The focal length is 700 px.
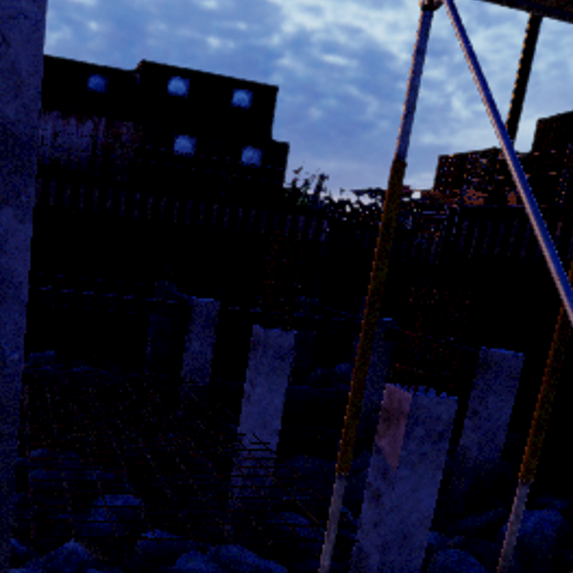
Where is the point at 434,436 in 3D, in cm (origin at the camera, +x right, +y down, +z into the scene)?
(170, 179, 820)

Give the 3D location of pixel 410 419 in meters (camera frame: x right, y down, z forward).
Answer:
(1.40, 1.56, 8.06)

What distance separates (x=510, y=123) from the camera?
68.0 feet

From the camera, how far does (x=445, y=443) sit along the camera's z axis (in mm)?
8262

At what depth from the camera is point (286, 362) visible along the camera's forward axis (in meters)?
12.9

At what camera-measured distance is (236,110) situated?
32.3 metres

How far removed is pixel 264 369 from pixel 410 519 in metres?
5.07

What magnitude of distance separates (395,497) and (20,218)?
7197mm

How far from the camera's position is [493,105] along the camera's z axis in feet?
12.4

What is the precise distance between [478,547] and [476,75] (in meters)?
9.79

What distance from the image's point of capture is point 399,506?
320 inches

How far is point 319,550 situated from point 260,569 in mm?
2751

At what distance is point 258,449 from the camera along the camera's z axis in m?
11.9

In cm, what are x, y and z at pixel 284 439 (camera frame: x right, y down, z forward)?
(-8, 507, 2247)

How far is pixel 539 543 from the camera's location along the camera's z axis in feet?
40.1

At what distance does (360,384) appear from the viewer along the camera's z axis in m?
4.66
